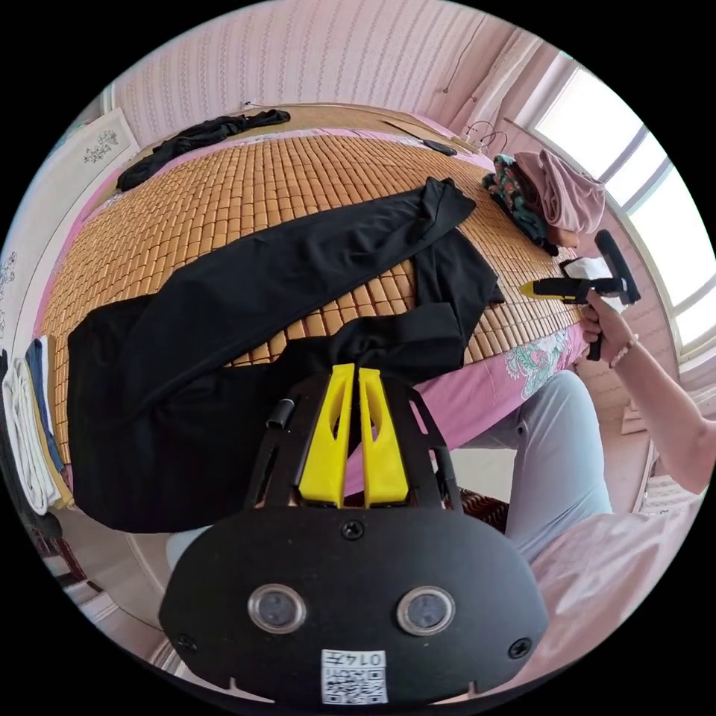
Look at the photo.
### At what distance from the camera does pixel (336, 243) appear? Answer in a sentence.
Pixel (336, 243) sits 13.4 in from the camera.

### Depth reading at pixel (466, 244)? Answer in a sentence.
The distance between the camera and pixel (466, 244) comes out to 16.1 in.

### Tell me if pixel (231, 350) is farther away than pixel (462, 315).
no

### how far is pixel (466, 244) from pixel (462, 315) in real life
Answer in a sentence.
distance from pixel (462, 315) to pixel (466, 244) is roughly 8.2 in

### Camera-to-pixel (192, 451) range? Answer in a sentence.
Measured from the camera, pixel (192, 451) is 8.2 in away.

